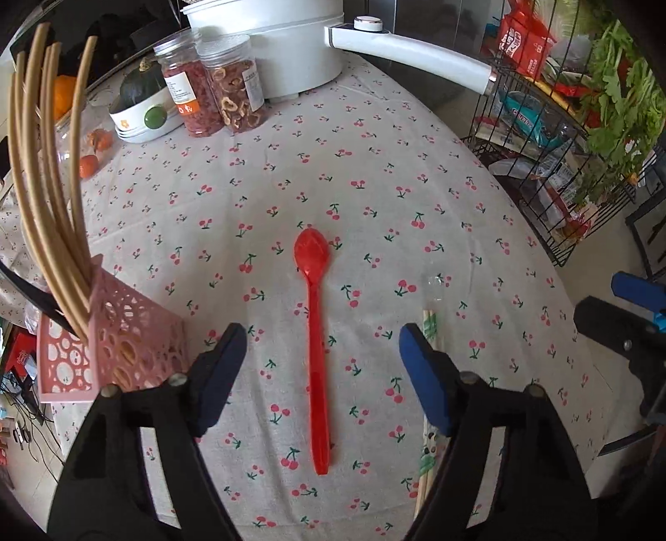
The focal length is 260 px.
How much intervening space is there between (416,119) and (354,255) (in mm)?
220

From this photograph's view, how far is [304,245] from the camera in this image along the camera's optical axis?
20.1 centimetres

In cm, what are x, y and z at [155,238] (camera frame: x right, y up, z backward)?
(-16.7, 2.4, -21.9)

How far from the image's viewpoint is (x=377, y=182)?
0.234 m

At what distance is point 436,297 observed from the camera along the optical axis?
0.593ft

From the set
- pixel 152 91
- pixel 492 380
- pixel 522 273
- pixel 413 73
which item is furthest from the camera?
pixel 413 73

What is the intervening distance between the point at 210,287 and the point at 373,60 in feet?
1.808

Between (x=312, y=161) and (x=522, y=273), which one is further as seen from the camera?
(x=312, y=161)

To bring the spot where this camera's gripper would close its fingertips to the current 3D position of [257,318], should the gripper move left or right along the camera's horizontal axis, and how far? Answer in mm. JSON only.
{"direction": "left", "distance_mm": 47}

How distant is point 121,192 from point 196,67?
0.185 metres

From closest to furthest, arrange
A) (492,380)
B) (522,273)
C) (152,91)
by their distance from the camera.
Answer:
(492,380)
(522,273)
(152,91)

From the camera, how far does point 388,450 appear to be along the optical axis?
0.133 meters

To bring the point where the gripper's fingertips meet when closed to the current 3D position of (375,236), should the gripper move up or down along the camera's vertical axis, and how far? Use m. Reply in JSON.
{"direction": "up", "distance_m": 0.056}

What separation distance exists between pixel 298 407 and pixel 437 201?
0.692 feet

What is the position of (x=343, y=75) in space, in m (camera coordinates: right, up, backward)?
(0.036, 0.305, -0.336)

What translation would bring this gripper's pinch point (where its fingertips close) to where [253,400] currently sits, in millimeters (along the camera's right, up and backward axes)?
(-47, -62, -24)

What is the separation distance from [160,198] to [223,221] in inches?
3.87

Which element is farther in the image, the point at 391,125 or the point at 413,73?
the point at 413,73

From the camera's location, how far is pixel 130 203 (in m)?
0.242

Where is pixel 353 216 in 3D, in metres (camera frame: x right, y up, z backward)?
(0.027, 0.039, -0.218)

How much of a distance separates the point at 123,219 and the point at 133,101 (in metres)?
0.185

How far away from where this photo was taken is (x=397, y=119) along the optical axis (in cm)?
27.9

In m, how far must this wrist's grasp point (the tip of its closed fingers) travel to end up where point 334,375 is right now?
0.053

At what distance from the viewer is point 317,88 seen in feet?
1.048

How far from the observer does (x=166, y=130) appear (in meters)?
0.286

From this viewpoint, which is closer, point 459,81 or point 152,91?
point 459,81

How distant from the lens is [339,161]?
0.246m
